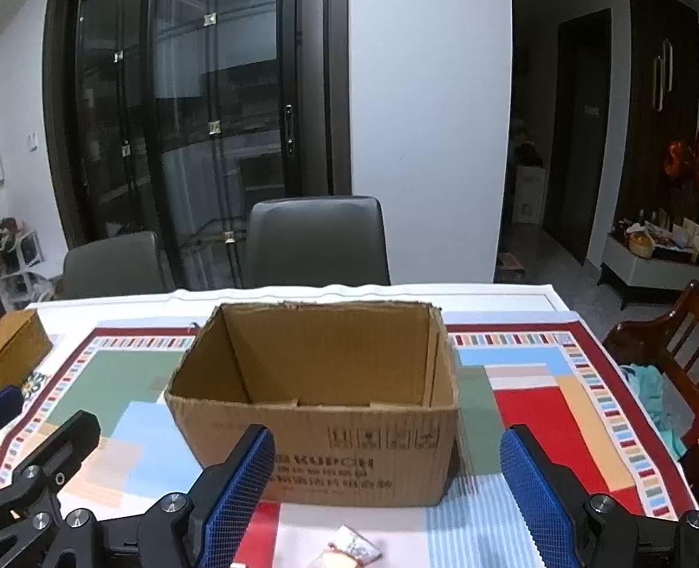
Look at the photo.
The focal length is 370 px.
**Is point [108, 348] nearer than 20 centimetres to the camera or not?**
no

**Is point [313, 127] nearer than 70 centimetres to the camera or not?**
no

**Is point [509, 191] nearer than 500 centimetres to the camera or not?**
yes

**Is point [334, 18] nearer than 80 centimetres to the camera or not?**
no

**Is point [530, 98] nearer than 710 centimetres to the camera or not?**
yes

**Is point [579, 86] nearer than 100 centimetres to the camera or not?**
no

